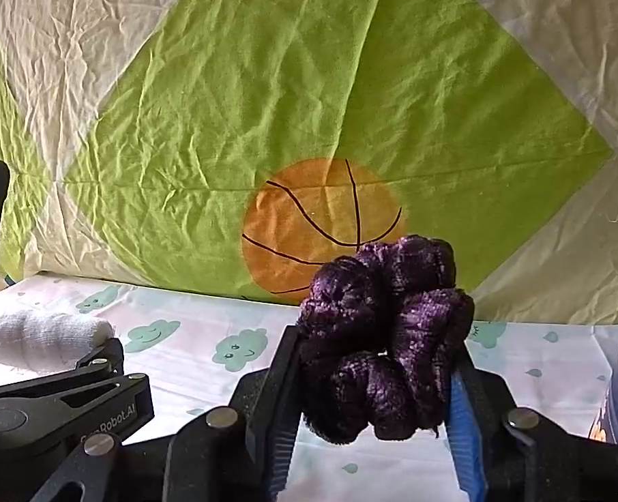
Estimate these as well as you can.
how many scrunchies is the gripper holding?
it's holding one scrunchie.
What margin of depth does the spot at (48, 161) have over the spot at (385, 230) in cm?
8.0 cm.
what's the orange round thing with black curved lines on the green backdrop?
a basketball design
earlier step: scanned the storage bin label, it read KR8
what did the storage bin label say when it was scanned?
the bin label said KR8.
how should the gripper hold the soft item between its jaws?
gently, with a light squeeze
